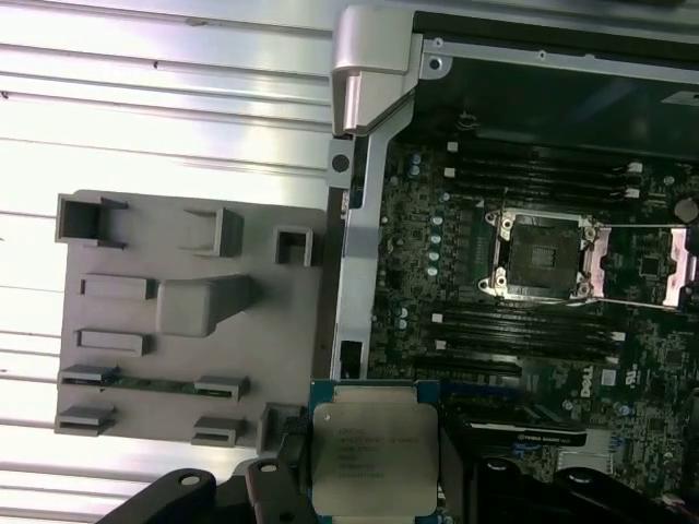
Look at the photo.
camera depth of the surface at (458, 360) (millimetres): 357
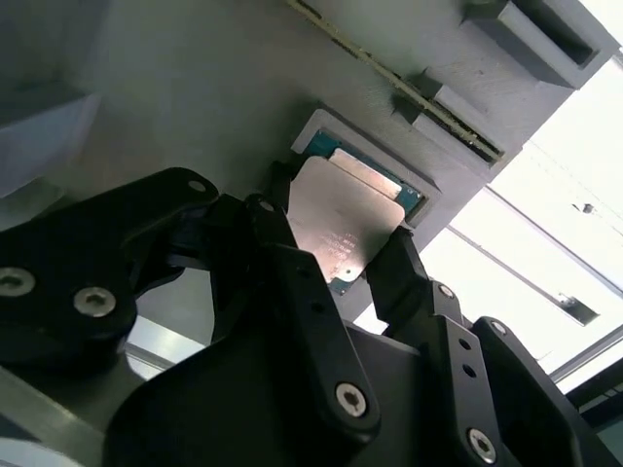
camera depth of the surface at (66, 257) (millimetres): 67
